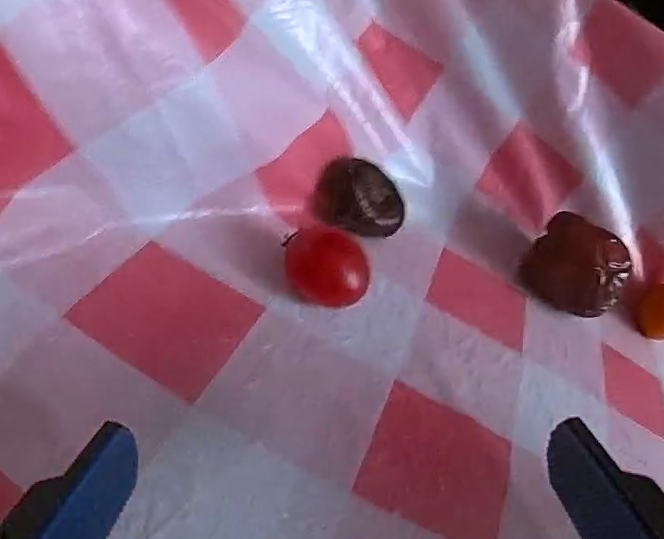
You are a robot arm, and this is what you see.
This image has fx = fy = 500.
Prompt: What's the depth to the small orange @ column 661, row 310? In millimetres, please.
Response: 282 millimetres from the camera.

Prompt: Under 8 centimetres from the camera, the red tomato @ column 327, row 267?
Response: No

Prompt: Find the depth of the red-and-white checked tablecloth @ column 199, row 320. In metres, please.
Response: That's 0.177 metres.

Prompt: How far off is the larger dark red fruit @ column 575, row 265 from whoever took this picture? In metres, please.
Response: Its depth is about 0.254 metres.

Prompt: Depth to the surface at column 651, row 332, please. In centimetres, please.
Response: Roughly 29.0 centimetres.

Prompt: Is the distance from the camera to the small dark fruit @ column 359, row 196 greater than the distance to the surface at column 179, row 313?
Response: Yes

